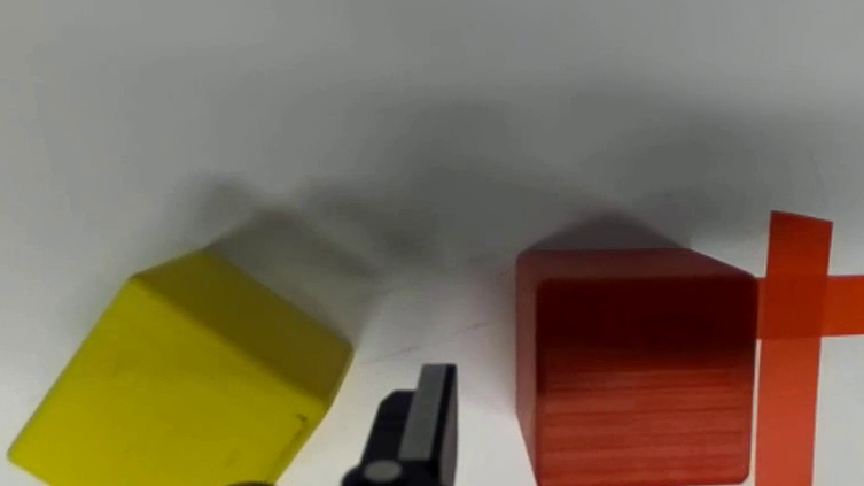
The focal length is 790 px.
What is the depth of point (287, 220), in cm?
21.0
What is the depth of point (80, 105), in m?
0.20
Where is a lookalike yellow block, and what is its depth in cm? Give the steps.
Pixel: (187, 401)
Endpoints: (87, 338), (281, 471)
Apparent size = √((281 - 87)² + (471 - 338)²) = 235 px
Real size ≈ 4.8 cm
Depth = focal length × real size / apparent size = 790 × 4.8 / 235 = 16.1 cm
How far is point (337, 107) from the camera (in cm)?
20.6
